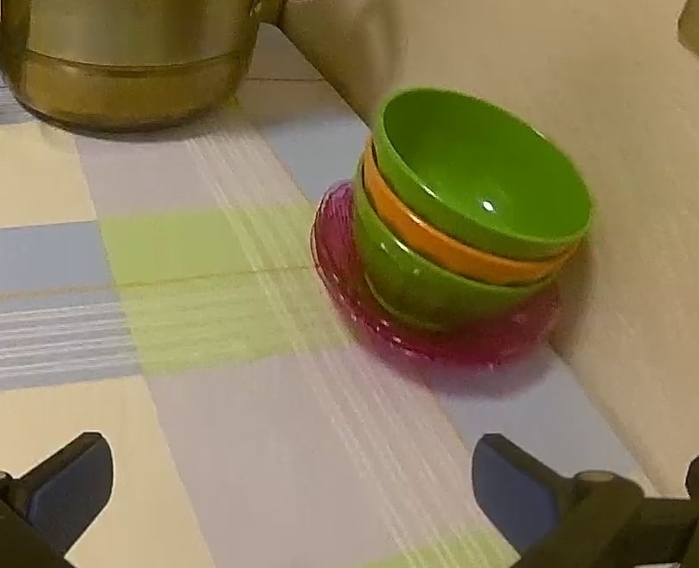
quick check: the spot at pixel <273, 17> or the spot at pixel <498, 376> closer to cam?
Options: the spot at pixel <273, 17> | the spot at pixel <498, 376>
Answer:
the spot at pixel <498, 376>
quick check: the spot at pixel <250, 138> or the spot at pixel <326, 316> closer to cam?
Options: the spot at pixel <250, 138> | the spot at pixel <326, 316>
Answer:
the spot at pixel <326, 316>
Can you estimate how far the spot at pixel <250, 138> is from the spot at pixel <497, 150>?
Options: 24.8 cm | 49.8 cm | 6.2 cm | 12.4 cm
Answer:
24.8 cm
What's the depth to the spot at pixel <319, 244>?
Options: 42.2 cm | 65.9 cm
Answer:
42.2 cm
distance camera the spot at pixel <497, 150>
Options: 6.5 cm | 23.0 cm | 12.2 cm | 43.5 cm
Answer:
43.5 cm
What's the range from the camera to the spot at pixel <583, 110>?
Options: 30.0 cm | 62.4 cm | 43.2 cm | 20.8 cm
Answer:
43.2 cm
